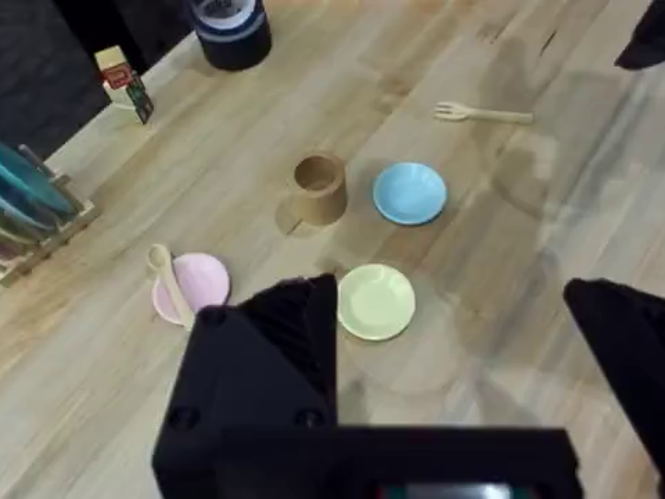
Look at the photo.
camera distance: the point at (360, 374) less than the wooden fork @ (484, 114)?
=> yes
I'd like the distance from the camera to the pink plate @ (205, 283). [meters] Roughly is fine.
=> about 0.53 m
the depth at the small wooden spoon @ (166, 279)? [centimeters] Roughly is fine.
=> about 53 cm
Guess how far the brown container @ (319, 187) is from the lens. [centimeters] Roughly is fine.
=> about 54 cm
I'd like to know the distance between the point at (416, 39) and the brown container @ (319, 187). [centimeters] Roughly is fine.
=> about 28 cm
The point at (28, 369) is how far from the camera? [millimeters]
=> about 506 mm
